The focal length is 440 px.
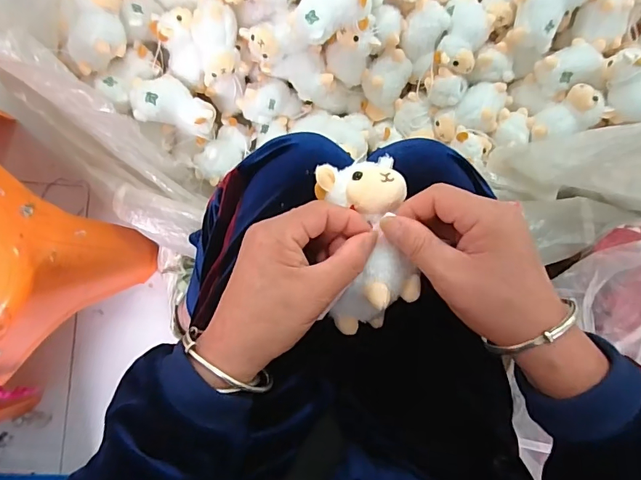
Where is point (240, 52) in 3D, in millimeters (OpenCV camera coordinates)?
(-127, -299, 694)

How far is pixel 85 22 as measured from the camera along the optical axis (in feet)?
1.945

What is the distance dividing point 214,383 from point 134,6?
0.599 metres

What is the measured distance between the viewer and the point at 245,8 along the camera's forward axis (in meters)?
0.672

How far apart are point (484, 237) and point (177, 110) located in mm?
539

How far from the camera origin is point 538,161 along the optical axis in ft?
1.848

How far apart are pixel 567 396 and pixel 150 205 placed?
534 mm

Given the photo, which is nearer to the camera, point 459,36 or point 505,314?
point 505,314

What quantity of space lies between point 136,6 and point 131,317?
19.96 inches

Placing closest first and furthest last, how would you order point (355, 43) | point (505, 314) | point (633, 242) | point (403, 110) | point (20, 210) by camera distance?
point (505, 314) → point (20, 210) → point (633, 242) → point (355, 43) → point (403, 110)

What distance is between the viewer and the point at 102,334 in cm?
76.8

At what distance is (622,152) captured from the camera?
493 mm

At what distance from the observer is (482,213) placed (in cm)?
27.3

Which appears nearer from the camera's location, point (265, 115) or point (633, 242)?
point (633, 242)

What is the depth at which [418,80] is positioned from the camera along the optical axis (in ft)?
2.309

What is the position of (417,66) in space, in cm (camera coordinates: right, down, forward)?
(15.4, -27.7, 69.8)

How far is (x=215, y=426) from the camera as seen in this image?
0.273 metres

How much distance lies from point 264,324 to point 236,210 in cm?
14.1

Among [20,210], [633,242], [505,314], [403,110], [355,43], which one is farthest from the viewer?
[403,110]

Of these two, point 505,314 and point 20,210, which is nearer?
point 505,314

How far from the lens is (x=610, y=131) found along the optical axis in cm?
49.5

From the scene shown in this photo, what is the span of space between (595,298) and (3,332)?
0.649 metres

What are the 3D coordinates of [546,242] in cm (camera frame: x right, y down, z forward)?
(29.9, 0.3, 59.3)
